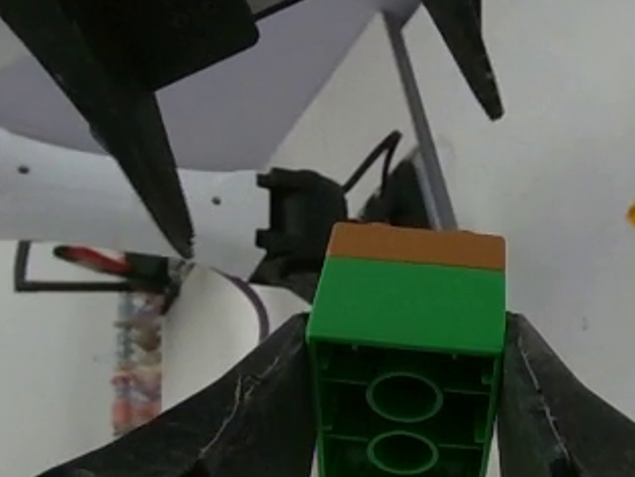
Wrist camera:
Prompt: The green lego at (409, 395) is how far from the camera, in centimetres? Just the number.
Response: 14.2

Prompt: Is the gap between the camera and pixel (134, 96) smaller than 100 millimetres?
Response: no

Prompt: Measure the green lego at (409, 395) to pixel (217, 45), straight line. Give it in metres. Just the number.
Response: 0.150

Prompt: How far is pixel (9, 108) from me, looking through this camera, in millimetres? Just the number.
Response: 838

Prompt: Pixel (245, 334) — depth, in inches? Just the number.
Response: 37.0

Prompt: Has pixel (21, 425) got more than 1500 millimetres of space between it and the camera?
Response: yes

